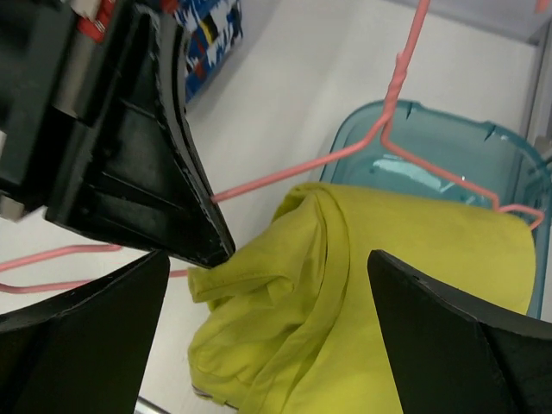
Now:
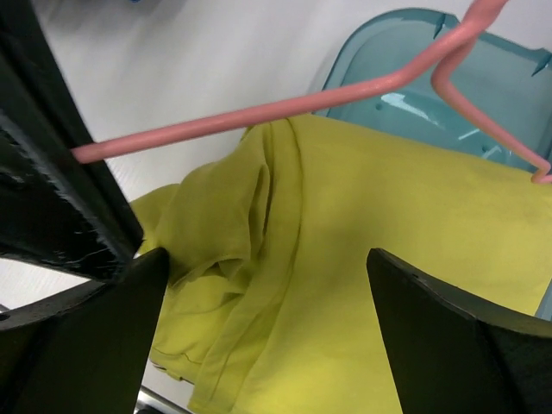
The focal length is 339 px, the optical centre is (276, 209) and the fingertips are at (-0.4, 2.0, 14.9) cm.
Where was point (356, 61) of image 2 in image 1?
[348, 142]
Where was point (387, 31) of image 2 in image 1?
[367, 118]
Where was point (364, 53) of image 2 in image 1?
[353, 135]
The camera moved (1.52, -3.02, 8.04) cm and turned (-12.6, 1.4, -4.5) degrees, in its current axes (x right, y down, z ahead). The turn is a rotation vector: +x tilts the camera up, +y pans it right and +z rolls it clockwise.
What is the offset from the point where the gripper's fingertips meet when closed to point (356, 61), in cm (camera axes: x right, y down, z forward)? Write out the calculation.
Match in image 1: (348, 142)
Lens distortion: small
With the camera's turn undone = (348, 142) rotated by (12.6, -1.4, 4.5) degrees = (352, 66)
Disparity in y = 66 − 61 = 5 px, too small to triangulate
Estimated depth ≈ 29.9 cm
Right of the camera ≈ 7.2 cm
Down from the camera ≈ -13.2 cm
From the fingertips = (right, down, depth) − fingertips = (7.2, -13.2, 29.9) − (-0.4, 2.0, 14.9) = (7.6, -15.2, 15.0) cm
Between the fingers? no
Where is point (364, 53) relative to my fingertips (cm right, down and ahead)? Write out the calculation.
Match in image 1: (353, 135)
Lens distortion: small
With the camera's turn undone = (353, 135) rotated by (12.6, -1.4, 4.5) degrees = (359, 59)
Disparity in y = 59 − 53 = 6 px, too small to triangulate
Estimated depth ≈ 30.0 cm
Right of the camera ≈ 7.9 cm
Down from the camera ≈ -14.0 cm
From the fingertips = (right, down, depth) − fingertips = (7.9, -14.0, 30.0) − (-0.4, 2.0, 14.9) = (8.3, -16.0, 15.1) cm
Between the fingers? no
